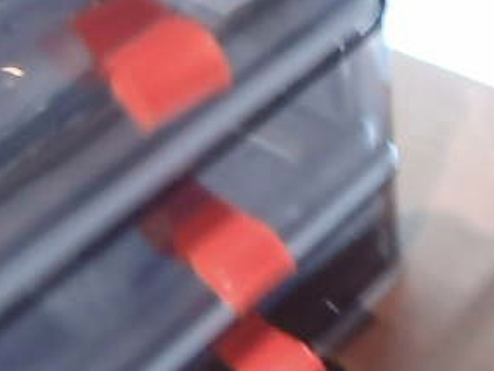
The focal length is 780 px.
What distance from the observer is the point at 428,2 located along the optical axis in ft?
1.53

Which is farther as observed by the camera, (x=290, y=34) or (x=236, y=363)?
(x=236, y=363)

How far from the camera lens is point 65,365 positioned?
153 mm

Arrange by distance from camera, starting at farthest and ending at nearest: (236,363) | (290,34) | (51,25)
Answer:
1. (236,363)
2. (290,34)
3. (51,25)

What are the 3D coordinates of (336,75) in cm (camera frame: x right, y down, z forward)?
(1.9, -2.3, 16.7)

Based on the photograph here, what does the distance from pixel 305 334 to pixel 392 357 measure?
1.03 inches

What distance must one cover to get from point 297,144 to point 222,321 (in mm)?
44

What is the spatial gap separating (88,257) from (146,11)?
4.5 cm

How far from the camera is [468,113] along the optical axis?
0.27 m

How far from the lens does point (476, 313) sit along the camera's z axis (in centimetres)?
22.8

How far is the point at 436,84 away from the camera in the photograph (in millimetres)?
287

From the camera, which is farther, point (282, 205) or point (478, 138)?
point (478, 138)

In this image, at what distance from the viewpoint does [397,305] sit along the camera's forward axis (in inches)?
8.94

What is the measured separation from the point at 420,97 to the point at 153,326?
0.16 metres

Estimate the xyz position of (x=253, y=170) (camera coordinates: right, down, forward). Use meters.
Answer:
(0.001, -0.003, 0.167)

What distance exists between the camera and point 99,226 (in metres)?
0.14

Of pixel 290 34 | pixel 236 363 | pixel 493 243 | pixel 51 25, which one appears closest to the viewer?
pixel 51 25

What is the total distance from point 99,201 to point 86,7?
0.104 ft

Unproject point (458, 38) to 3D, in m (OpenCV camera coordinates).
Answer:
(0.119, -0.082, 0.440)

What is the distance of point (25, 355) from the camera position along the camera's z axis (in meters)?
0.15

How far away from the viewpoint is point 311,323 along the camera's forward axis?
0.21m

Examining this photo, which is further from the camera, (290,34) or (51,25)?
(290,34)

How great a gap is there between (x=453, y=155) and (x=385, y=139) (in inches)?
3.14
